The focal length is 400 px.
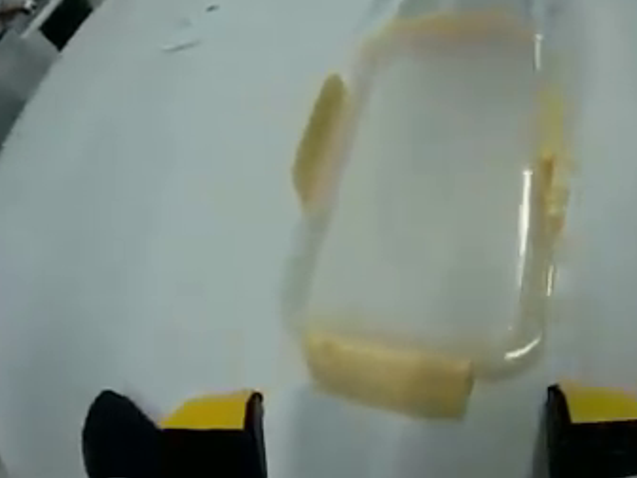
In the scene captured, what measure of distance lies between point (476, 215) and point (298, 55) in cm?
17.0

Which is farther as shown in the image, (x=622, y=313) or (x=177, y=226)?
(x=177, y=226)

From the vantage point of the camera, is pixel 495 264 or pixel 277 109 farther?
pixel 277 109

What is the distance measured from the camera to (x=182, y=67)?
1.066ft

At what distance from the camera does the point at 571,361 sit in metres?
0.12

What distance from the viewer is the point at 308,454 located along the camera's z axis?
14.9 cm

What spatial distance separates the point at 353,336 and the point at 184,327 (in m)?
0.10

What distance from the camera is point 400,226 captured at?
0.552 feet

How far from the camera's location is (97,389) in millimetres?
219

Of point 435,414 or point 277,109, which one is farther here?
point 277,109

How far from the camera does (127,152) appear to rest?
11.97 inches

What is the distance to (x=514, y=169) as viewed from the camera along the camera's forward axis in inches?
6.08

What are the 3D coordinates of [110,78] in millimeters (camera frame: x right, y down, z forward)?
(-262, -181, 414)

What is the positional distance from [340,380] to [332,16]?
0.787 ft

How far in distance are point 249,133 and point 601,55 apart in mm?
208

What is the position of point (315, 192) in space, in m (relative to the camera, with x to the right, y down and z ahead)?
(-0.002, -0.023, 0.196)

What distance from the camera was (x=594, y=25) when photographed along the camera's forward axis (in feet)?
0.53

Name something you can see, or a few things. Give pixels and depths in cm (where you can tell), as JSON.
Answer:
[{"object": "end latch", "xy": [389, 370], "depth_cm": 14.4}, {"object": "clear rectangular plastic food container", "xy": [425, 196]}]
